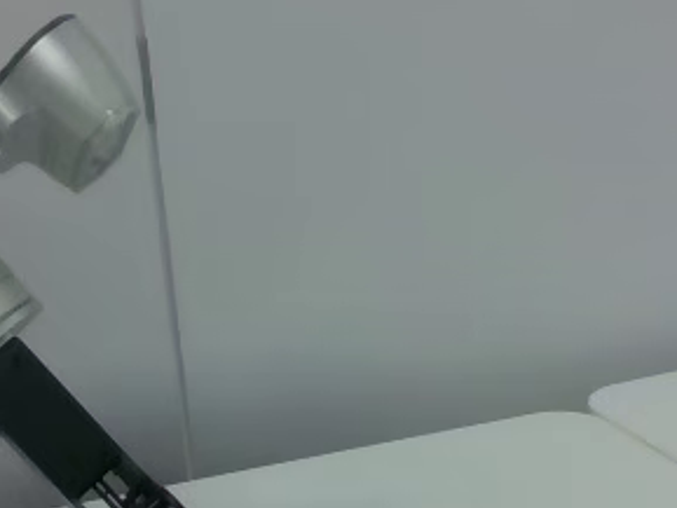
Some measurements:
the spot at [48, 45] depth (from camera):
46.2 centimeters
estimated depth of the spot at [169, 307]:
78.8 centimeters
the spot at [169, 307] ↔ the spot at [612, 246] distance:
26.7 centimeters
